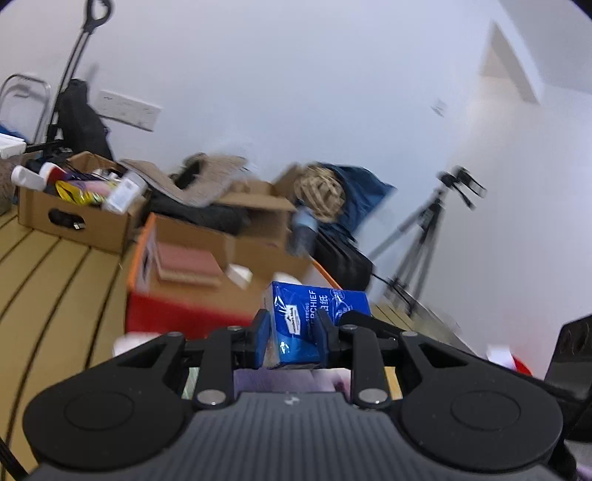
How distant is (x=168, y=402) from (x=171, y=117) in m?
1.008

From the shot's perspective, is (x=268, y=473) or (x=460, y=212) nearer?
(x=268, y=473)

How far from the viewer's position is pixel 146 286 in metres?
0.329

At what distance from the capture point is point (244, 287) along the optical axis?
1.545 feet

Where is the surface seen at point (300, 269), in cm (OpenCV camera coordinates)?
(1.5, 4.2, 56.2)

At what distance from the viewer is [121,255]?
38.2cm

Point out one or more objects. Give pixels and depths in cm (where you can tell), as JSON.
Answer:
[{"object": "slatted wooden table", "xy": [56, 296]}, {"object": "brown cardboard box", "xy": [74, 222], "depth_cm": 32.7}, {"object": "wicker ball", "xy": [321, 192], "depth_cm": 98.2}, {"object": "blue tissue pack", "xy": [314, 318]}, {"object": "tripod", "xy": [425, 241], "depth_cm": 114.3}, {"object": "open red box", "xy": [178, 318], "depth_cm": 25.3}]

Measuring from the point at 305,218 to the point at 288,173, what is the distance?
149 millimetres

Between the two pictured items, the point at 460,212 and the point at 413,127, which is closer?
the point at 413,127

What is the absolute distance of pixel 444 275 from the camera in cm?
169.1

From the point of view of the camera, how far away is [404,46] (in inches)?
38.75

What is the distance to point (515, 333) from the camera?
1.146 meters

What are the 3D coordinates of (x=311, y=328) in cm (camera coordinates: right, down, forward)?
(1.0, 4.5, 15.3)

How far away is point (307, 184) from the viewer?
0.988 metres

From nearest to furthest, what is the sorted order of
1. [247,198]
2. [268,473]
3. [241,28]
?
[268,473] → [247,198] → [241,28]

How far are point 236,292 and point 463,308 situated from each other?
1.655 m

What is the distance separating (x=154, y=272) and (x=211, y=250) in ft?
0.390

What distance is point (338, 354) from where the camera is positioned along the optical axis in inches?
4.03
